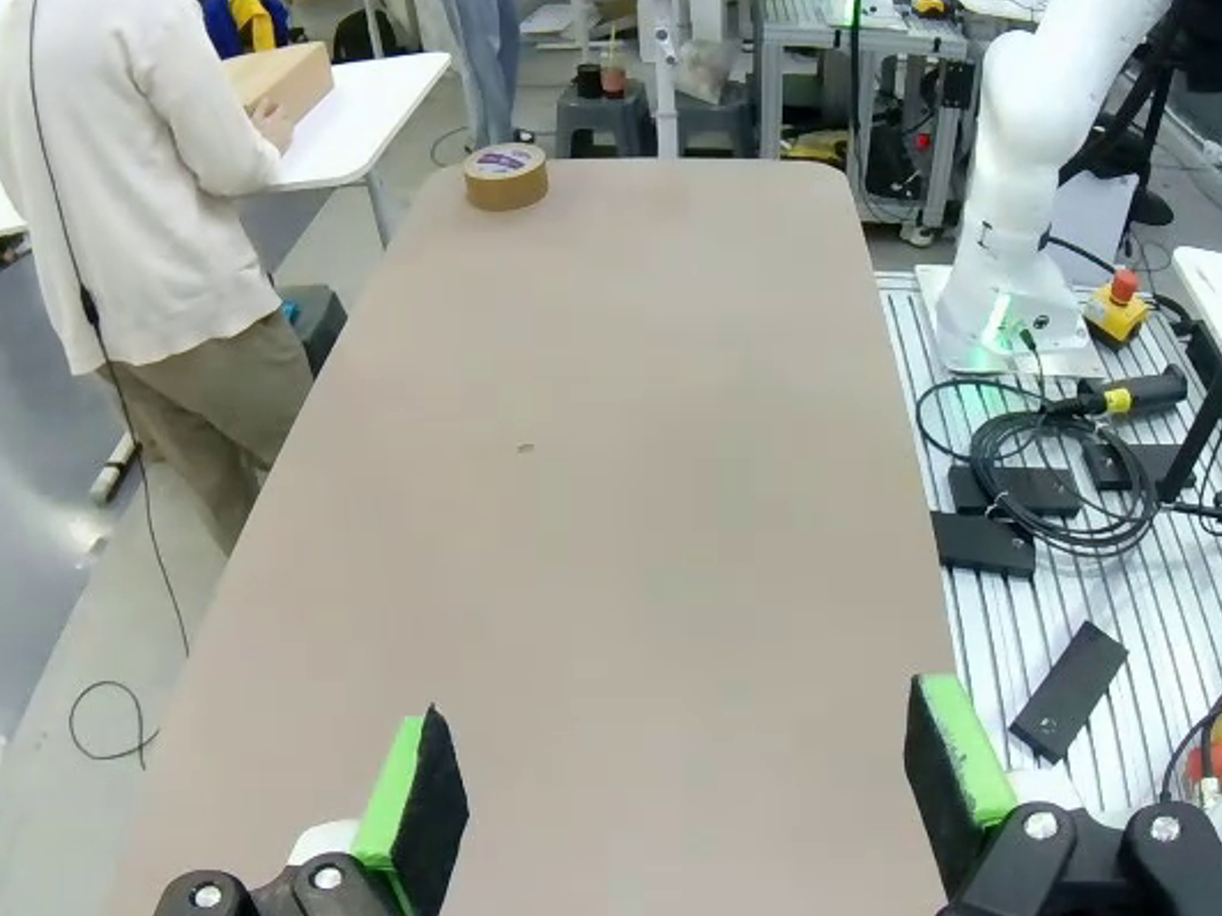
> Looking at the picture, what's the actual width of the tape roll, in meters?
That'd be about 0.11m.
